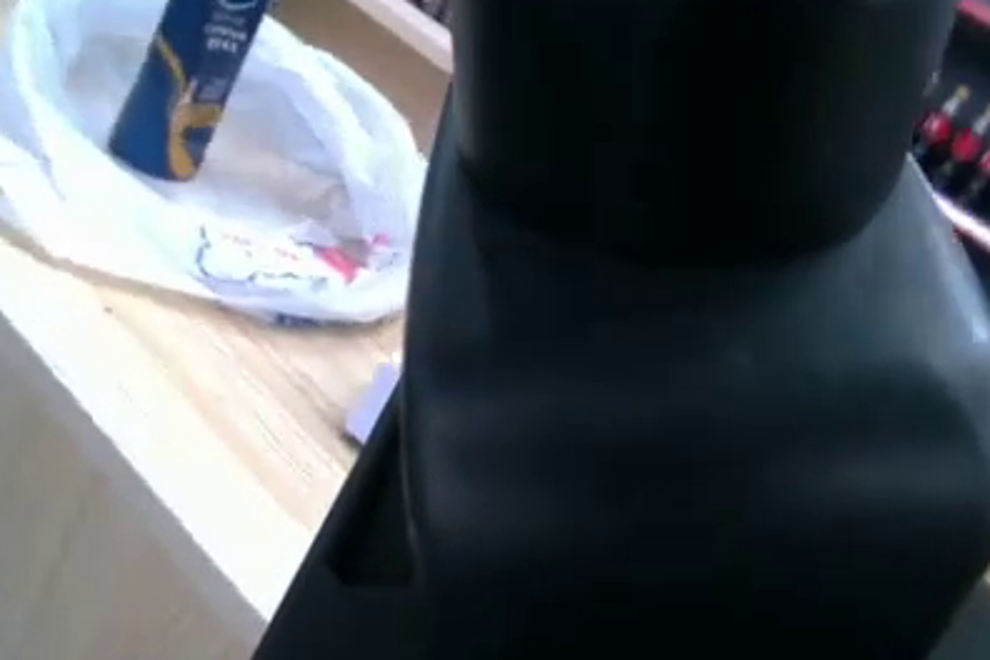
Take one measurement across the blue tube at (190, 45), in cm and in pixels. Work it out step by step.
True span ≈ 5.8 cm
Endpoints: (156, 31), (241, 67)
Apparent span = √((241 - 156)² + (67 - 31)²) = 92 px
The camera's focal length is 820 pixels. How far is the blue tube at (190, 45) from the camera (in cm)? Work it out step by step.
Distance from the camera = focal length · true span / apparent span = 820 · 5.8 / 92 = 51.7 cm
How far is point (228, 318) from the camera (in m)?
0.485
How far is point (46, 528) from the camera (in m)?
0.390
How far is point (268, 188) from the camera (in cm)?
66.2
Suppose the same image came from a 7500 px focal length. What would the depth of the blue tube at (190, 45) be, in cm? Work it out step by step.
Distance from the camera = focal length · true span / apparent span = 7500 · 5.8 / 92 = 472.8 cm
